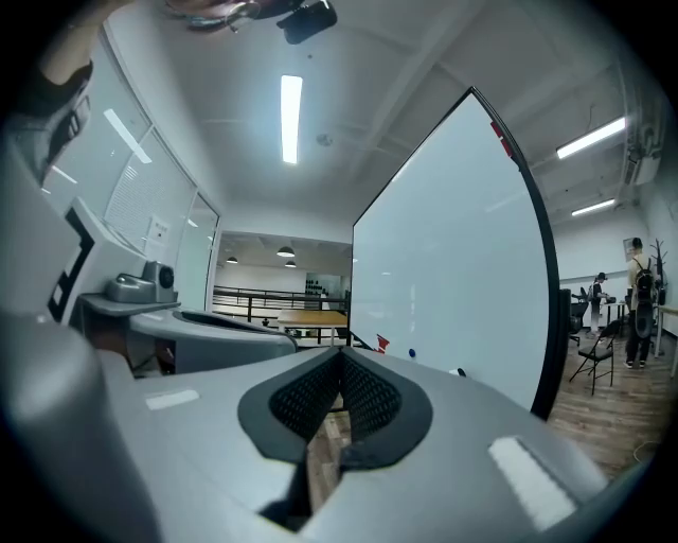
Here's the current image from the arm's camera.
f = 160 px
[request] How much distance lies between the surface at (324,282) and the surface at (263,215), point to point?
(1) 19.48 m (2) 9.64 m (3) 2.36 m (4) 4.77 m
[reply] 3
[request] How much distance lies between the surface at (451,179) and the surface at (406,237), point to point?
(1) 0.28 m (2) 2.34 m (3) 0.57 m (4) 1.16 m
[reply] 1
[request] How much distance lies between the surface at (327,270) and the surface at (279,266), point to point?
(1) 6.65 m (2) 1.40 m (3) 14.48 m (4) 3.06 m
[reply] 2
